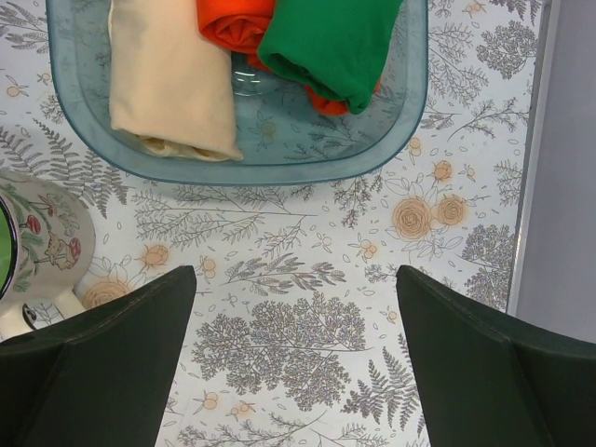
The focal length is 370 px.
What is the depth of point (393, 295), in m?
0.34
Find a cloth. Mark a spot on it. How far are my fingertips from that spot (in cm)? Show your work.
Where the fingertips would meet: at (294, 274), depth ≈ 14.9 cm
Cloth: at (170, 92), depth ≈ 25.2 cm
Ahead = object depth - fingertip depth = 25.2 - 14.9 = 10.3 cm
Right of the fingertips ≈ -8.7 cm
Down from the fingertips ≈ -11.3 cm
Total distance = √(ahead² + right² + down²) = √(10.3² + (-8.7)² + (-11.3)²) = 17.6 cm
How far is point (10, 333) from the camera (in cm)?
21.0
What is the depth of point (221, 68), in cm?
27.3
